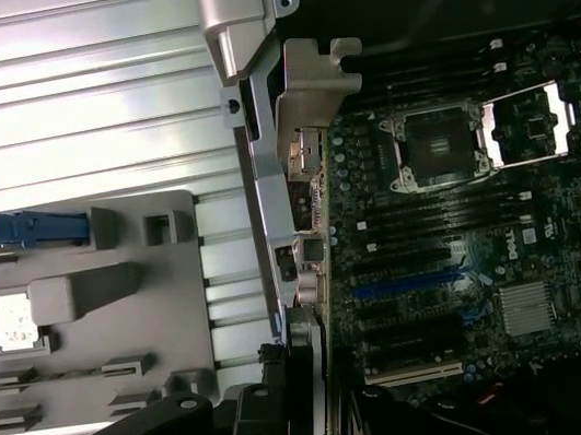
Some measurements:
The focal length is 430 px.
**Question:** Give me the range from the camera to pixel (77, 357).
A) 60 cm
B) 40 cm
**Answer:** B) 40 cm

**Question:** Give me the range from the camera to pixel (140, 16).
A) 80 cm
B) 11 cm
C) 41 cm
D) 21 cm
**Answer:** C) 41 cm

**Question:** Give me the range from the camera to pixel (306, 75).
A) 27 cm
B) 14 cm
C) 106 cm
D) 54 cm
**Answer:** B) 14 cm

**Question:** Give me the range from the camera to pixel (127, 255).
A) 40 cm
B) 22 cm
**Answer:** A) 40 cm

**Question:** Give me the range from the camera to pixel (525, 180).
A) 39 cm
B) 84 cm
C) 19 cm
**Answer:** A) 39 cm

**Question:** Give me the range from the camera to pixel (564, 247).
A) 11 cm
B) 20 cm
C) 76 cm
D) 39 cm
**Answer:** D) 39 cm

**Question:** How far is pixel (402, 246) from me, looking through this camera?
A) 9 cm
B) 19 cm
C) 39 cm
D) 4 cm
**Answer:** C) 39 cm

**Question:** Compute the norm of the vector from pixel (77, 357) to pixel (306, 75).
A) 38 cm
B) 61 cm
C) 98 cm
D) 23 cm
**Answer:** A) 38 cm

